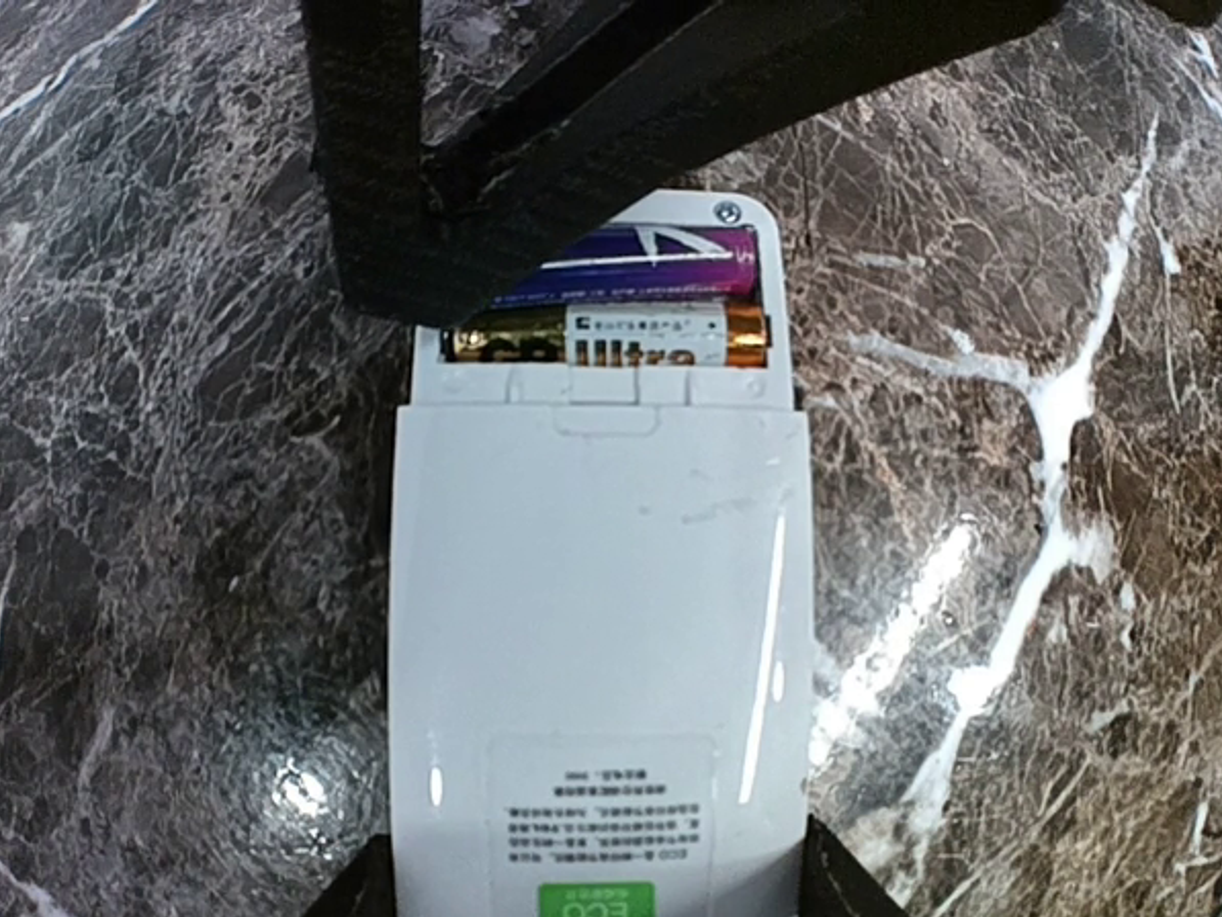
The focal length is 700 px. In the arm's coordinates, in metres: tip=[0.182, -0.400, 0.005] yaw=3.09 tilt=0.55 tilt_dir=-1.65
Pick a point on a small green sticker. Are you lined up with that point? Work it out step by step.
Small green sticker: pixel (568, 905)
Spot straight below the gripper: (596, 865)
Offset right in the picture ≈ -0.004 m
Offset up in the picture ≈ 0.001 m
Picture right, in the arm's axes = (cos(yaw), sin(yaw)) = (cos(3.09), sin(3.09)) = (-0.999, 0.052)
Picture up, in the arm's axes = (-sin(yaw), cos(yaw)) = (-0.052, -0.999)
Move = offset right × picture right + offset up × picture up = -0.004 × (-0.999, 0.052) + 0.001 × (-0.052, -0.999) = (0.004, -0.001) m
New position = tip + move = (0.182, -0.400) + (0.004, -0.001) = (0.186, -0.401) m
Length of the move = √(0.004² + (-0.001)²) = 0.004 m
Lined up (within 0.02 m)? 0.004 < 0.02, so yes
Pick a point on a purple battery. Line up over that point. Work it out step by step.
Purple battery: pixel (623, 265)
Spot straight below the gripper: (596, 865)
Offset right in the picture ≈ 0.006 m
Offset up in the picture ≈ 0.084 m
Picture right, in the arm's axes = (cos(yaw), sin(yaw)) = (cos(3.09), sin(3.09)) = (-0.999, 0.052)
Picture up, in the arm's axes = (-sin(yaw), cos(yaw)) = (-0.052, -0.999)
Move = offset right × picture right + offset up × picture up = 0.006 × (-0.999, 0.052) + 0.084 × (-0.052, -0.999) = (-0.010, -0.084) m
New position = tip + move = (0.182, -0.400) + (-0.010, -0.084) = (0.172, -0.484) m
Length of the move = √((-0.010)² + (-0.084)²) = 0.085 m
Lined up before moving (within 0.02 m)? 0.085 ≥ 0.02, so no
